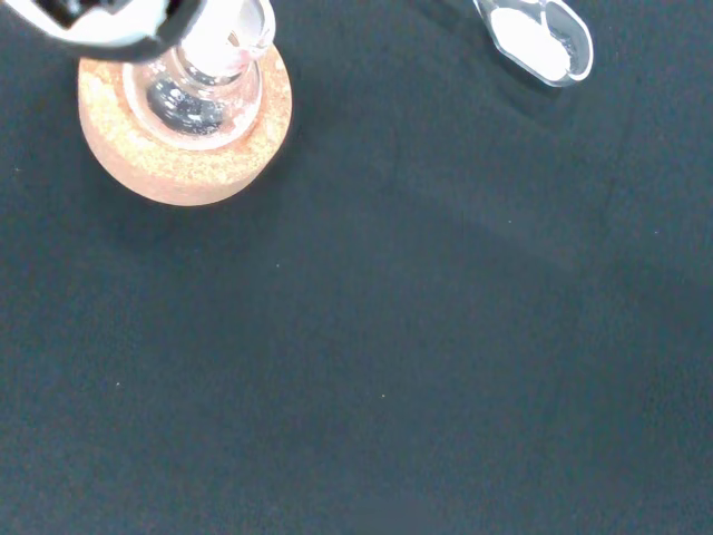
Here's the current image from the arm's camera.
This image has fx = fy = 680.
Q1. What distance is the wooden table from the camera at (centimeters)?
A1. Not in this picture.

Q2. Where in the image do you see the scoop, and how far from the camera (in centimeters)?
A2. x=537, y=41, 35.8 cm

